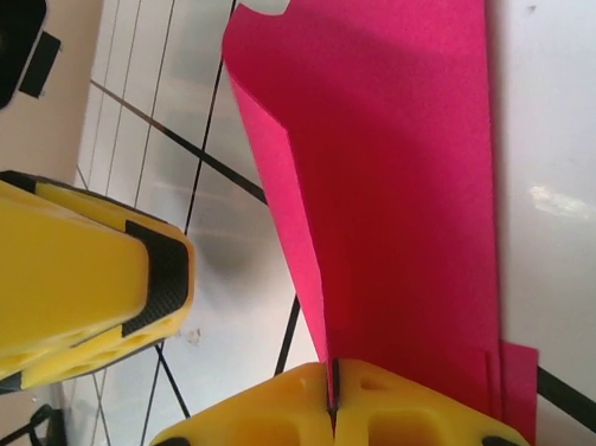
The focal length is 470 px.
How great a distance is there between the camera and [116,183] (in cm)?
36.1

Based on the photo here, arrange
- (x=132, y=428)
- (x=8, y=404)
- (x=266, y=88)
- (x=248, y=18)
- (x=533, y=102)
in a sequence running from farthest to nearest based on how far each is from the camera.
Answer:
(x=8, y=404), (x=132, y=428), (x=248, y=18), (x=266, y=88), (x=533, y=102)

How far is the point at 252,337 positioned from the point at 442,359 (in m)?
0.082

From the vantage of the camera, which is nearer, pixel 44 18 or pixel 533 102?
pixel 533 102

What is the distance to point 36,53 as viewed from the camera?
0.527 feet

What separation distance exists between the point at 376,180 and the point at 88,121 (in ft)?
1.635

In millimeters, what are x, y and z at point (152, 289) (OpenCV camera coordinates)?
(-34, 15, 111)

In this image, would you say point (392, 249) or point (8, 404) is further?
point (8, 404)

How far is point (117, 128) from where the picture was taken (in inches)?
14.89

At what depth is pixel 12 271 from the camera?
88mm

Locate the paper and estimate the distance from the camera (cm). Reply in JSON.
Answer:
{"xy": [408, 187], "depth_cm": 9.4}

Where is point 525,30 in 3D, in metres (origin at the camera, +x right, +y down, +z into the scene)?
(0.040, -0.034, 0.079)

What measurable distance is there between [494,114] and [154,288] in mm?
83

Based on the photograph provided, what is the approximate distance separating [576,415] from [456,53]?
0.214 ft

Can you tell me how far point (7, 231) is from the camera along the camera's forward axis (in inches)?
3.47

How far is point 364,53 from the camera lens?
109mm

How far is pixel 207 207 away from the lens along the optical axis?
19.7 centimetres

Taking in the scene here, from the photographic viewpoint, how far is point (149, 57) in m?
0.312
